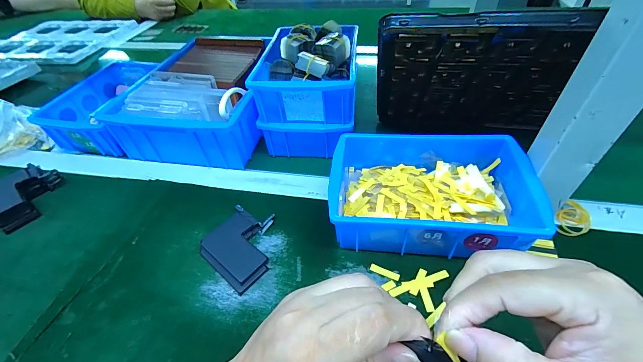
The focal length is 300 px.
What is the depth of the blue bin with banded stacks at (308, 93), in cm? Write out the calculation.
Edge pixels: (245, 80), (356, 80)
Physical span ≈ 15.8 cm
Apparent span = 356 - 245 = 111 px
Depth = focal length × physical span / apparent span = 300 × 15.8 / 111 = 42.7 cm
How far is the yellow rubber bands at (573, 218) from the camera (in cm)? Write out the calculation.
Edge pixels: (573, 200), (573, 237)
Physical span ≈ 4.0 cm
Apparent span = 237 - 200 = 37 px
Depth = focal length × physical span / apparent span = 300 × 4.0 / 37 = 32.4 cm
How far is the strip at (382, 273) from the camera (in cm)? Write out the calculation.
Edge pixels: (370, 266), (399, 278)
Physical span ≈ 3.2 cm
Apparent span = √((399 - 370)² + (278 - 266)²) = 31 px
Depth = focal length × physical span / apparent span = 300 × 3.2 / 31 = 31.0 cm
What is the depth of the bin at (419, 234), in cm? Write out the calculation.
Edge pixels: (327, 195), (549, 198)
Physical span ≈ 25.1 cm
Apparent span = √((549 - 327)² + (198 - 195)²) = 222 px
Depth = focal length × physical span / apparent span = 300 × 25.1 / 222 = 33.9 cm
